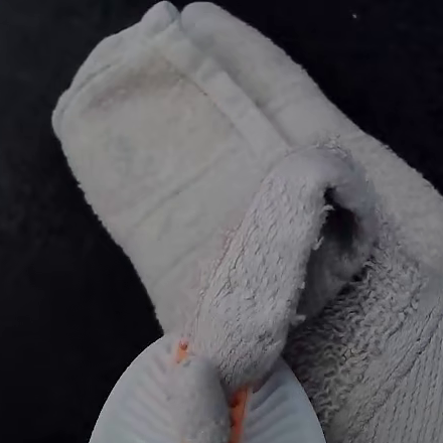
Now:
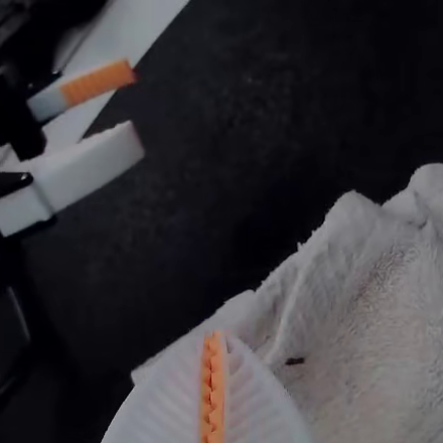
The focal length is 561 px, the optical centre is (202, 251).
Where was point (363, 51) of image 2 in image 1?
out of view
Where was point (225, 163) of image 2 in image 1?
[46, 66]
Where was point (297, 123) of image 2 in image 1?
[105, 20]
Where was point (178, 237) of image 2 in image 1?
[8, 133]
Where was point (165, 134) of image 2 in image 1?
[0, 60]
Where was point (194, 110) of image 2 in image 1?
[24, 35]
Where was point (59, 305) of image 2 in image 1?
out of view
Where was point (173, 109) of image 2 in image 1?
[8, 39]
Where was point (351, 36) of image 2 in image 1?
out of view
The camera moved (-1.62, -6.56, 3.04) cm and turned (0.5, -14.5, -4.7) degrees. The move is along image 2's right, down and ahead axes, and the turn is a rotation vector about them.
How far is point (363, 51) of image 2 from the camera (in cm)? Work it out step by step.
In image 1: out of view, so can't triangulate
Depth ≈ 23.4 cm
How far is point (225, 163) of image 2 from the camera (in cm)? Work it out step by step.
In image 1: (46, 66)
Lens distortion: too large to triangulate
Depth ≈ 28.7 cm
